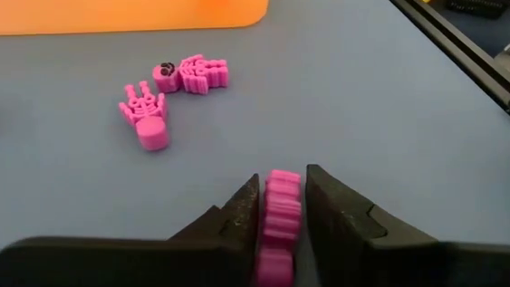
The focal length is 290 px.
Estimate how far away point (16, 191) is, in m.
0.109
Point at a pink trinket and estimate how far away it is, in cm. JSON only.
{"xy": [276, 224], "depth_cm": 8.8}
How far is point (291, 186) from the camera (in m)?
0.096
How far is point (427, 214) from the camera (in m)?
0.102
